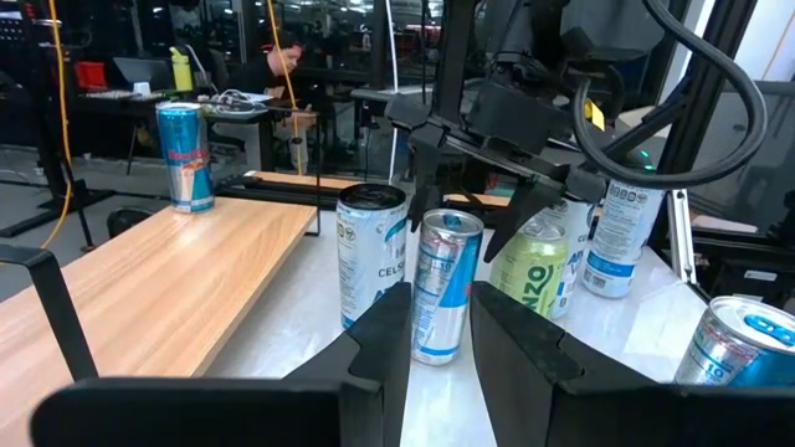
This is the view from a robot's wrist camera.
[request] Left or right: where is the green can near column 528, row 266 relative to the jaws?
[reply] right
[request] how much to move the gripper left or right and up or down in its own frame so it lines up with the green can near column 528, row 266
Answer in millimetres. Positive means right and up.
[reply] [103, -99]
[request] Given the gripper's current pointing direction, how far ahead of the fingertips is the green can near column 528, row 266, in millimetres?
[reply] 229
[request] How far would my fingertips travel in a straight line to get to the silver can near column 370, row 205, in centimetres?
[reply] 20.0
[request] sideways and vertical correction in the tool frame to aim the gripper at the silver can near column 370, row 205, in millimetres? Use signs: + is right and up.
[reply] [-34, -33]
